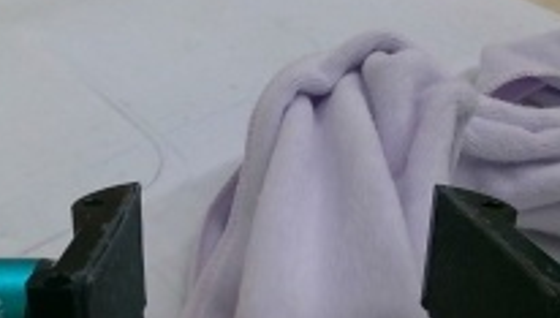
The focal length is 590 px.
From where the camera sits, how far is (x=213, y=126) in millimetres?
271

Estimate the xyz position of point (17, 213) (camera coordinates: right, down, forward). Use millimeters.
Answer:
(-97, 20, 209)

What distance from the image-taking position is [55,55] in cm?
29.8

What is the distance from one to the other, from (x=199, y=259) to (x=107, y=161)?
0.220 feet

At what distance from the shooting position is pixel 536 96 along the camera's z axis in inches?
11.28

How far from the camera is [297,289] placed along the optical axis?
0.113 metres

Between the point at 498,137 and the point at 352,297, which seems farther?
the point at 498,137

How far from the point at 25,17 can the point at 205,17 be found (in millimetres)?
103

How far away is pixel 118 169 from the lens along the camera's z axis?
0.772 feet

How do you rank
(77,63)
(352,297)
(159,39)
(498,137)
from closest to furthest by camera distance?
(352,297), (498,137), (77,63), (159,39)

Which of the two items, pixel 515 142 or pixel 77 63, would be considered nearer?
pixel 515 142

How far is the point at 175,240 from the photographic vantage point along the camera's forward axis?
211 millimetres

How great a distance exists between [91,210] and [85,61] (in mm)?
226

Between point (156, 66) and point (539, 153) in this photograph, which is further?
point (156, 66)

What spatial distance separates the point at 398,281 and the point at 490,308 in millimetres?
35

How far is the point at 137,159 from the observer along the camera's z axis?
0.800 ft

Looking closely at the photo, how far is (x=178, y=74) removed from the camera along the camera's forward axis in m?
0.301

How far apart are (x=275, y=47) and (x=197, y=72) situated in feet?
0.184

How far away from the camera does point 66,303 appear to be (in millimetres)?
69

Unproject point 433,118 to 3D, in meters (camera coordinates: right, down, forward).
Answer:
(0.044, -0.011, 0.176)

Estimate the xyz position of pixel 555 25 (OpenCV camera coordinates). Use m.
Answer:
(0.190, -0.091, 0.432)

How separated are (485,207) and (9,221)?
0.171m

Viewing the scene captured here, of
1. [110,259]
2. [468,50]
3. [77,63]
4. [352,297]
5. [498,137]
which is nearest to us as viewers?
[110,259]
